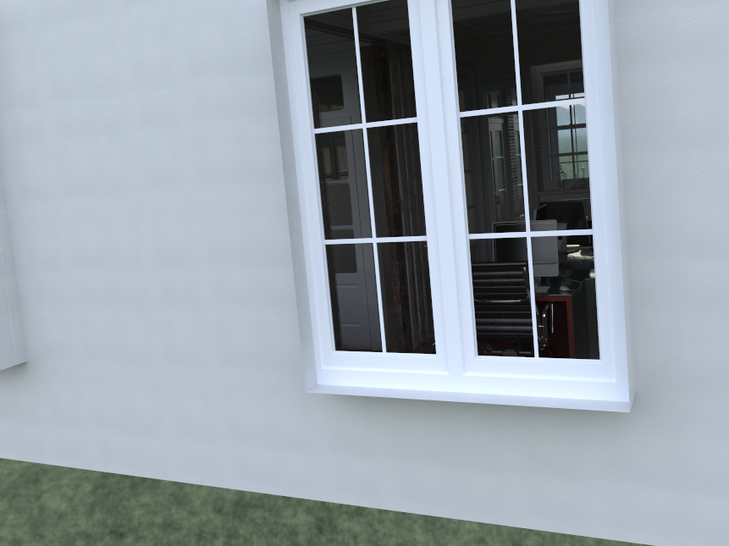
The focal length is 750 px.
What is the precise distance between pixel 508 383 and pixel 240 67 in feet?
6.81

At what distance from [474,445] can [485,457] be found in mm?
74

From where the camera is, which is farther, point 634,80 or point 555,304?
point 555,304

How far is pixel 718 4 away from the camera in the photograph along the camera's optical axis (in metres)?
2.92

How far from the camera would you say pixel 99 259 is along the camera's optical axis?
4.47 meters

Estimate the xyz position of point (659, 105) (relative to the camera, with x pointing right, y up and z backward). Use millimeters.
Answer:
(1208, 686, -3073)

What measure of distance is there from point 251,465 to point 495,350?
2079 millimetres

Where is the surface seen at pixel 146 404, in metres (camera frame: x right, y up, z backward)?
(-1.31, -0.79, -4.51)

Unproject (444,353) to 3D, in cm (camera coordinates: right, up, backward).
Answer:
(37, -37, -353)

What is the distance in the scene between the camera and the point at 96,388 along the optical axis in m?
4.66

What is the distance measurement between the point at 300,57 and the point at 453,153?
0.89 meters

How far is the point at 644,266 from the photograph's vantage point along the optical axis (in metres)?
3.21

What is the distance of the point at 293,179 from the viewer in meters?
3.63

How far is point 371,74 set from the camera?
9680 millimetres

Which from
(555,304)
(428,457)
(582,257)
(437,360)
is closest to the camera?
(437,360)

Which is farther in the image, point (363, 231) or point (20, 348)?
point (363, 231)

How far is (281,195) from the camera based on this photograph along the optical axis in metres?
3.88

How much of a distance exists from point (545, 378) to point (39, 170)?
3.24 metres

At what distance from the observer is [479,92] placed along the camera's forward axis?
883cm

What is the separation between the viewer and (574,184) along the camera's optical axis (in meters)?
8.67

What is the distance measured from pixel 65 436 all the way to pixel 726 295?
395 centimetres

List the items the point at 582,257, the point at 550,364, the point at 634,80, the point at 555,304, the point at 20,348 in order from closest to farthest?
1. the point at 634,80
2. the point at 550,364
3. the point at 20,348
4. the point at 555,304
5. the point at 582,257

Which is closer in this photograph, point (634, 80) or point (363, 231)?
point (634, 80)
